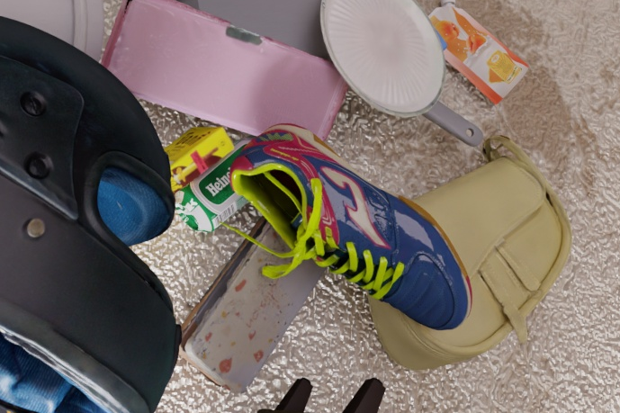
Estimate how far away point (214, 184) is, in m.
0.755
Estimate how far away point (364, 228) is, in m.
0.668
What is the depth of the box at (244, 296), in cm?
77.5
